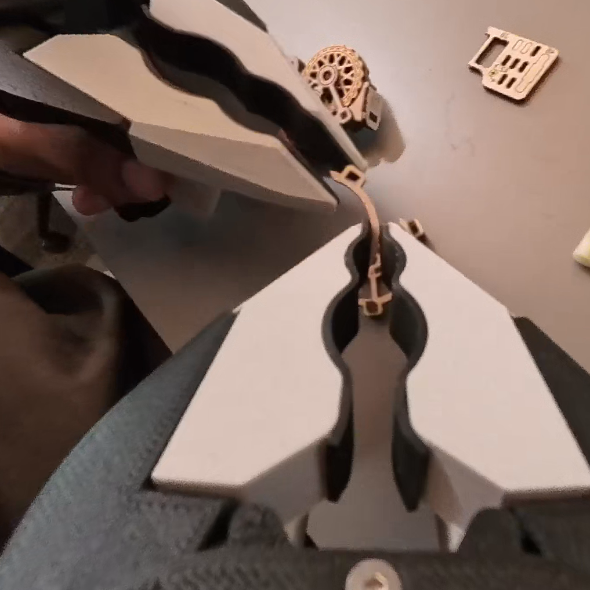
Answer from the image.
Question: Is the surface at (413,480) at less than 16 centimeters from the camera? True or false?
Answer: True

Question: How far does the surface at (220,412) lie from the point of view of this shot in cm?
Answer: Depth: 7.9 centimeters.

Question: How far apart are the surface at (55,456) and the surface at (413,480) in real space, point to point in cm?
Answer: Roughly 19.4 centimeters.

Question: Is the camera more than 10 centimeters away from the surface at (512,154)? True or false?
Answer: True

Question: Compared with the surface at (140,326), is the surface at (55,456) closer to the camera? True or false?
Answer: True

